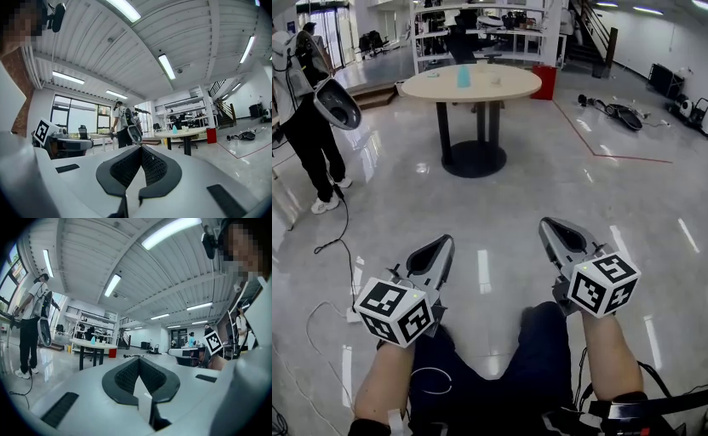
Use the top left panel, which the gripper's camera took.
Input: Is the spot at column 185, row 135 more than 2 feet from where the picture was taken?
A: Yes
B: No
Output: A: Yes
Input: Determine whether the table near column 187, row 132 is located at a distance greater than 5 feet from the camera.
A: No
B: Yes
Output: A: No
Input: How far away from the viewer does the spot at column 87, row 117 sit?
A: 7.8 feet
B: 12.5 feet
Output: B: 12.5 feet
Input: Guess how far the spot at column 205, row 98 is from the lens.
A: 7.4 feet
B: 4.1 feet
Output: A: 7.4 feet
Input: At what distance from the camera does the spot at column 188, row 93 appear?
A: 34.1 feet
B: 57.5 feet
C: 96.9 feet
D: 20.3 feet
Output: D: 20.3 feet
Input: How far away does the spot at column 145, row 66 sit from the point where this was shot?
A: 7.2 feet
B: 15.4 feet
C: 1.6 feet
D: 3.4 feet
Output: A: 7.2 feet
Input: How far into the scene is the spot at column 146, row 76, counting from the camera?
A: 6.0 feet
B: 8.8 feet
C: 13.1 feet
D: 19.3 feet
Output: B: 8.8 feet
